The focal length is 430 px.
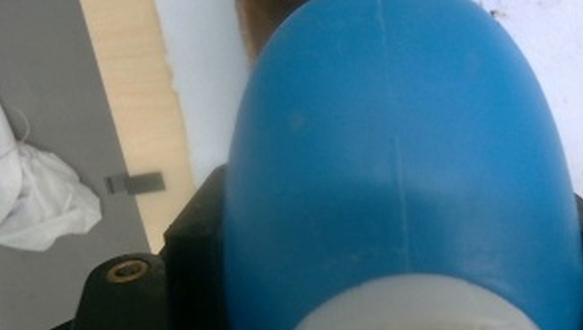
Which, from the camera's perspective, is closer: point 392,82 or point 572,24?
point 392,82

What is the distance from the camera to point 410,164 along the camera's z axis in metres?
0.066

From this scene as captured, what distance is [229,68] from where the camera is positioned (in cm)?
42.7

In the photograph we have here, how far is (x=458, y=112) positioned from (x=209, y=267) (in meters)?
0.051

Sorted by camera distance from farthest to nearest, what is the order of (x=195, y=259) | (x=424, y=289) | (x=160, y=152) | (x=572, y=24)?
(x=160, y=152), (x=572, y=24), (x=195, y=259), (x=424, y=289)

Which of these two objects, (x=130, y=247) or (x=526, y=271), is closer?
(x=526, y=271)

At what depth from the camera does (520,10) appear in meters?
0.360

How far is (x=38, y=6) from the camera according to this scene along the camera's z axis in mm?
1176

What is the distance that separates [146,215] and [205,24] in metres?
0.221

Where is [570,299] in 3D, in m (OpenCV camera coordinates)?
(0.046, 0.022, 0.067)

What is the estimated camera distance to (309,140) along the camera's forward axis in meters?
0.071

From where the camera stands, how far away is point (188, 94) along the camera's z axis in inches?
17.41

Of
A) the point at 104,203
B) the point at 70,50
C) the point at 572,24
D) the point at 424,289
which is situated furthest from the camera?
the point at 104,203

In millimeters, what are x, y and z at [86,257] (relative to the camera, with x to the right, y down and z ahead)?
(-601, 274, 1331)

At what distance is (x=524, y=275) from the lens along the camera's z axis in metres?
0.063

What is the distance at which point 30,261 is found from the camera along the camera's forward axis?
136.7 centimetres

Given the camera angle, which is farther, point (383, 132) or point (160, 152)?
point (160, 152)

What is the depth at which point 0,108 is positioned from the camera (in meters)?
1.254

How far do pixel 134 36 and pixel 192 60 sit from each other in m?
0.069

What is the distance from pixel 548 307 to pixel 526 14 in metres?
0.372

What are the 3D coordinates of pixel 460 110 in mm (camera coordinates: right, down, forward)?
(28, -9, 69)

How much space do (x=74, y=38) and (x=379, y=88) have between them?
1.283 metres

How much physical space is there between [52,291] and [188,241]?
5.010 feet
